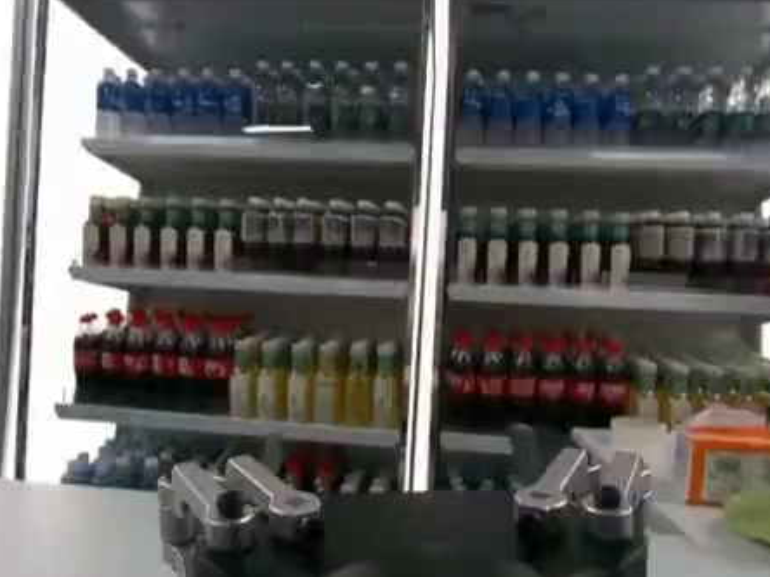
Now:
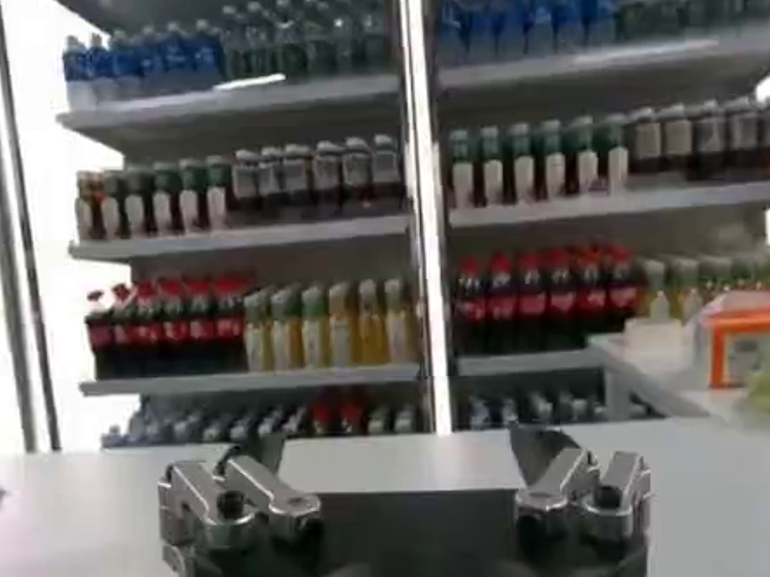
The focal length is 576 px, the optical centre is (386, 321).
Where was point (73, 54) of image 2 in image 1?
[108, 85]
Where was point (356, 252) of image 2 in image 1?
[353, 310]
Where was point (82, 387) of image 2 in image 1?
[58, 408]
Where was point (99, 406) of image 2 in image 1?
[72, 430]
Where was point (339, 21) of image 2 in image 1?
[365, 89]
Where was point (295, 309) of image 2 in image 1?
[285, 359]
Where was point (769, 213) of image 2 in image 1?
[764, 327]
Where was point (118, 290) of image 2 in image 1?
[112, 315]
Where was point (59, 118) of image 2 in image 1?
[84, 142]
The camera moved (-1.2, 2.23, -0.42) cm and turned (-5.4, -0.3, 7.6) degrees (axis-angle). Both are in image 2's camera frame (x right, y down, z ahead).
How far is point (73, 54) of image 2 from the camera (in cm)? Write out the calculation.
In image 1: (108, 85)
Lens distortion: small
Corrected for the turn = (108, 85) rotated by (5.4, 0.3, -7.6) degrees = (67, 61)
Parallax in y = 61 - 54 = 7 px, too small to triangulate
Estimated depth: about 148.5 cm
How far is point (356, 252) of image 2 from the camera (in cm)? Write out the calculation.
In image 1: (353, 310)
Lens distortion: small
Corrected for the turn = (353, 310) rotated by (5.4, 0.3, -7.6) degrees = (351, 260)
Parallax in y = 260 - 252 = 8 px, too small to triangulate
Estimated depth: about 176.7 cm
